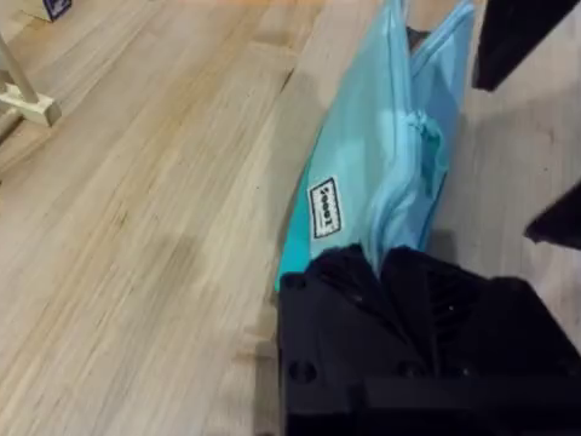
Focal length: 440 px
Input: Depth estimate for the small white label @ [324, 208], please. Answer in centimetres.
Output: approx. 22.4 cm
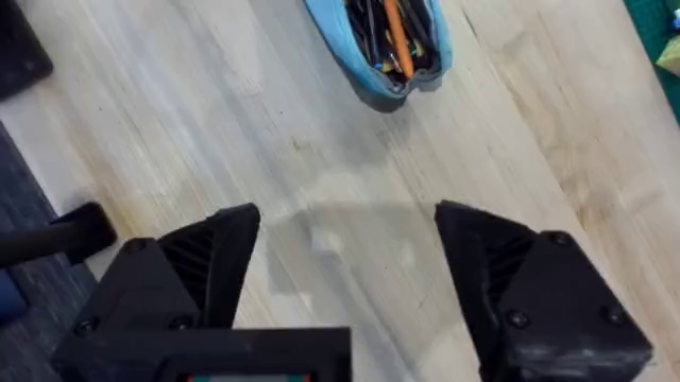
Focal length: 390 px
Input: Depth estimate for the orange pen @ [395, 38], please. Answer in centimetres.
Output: approx. 33.9 cm
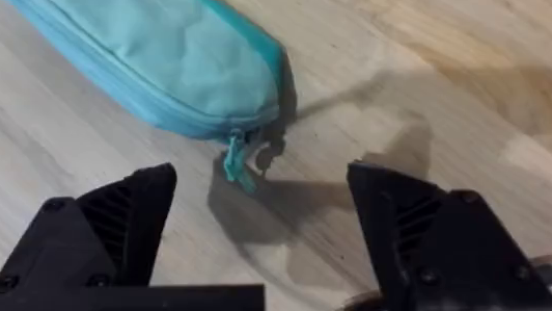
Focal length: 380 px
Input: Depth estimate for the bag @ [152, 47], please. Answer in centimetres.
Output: approx. 18.1 cm
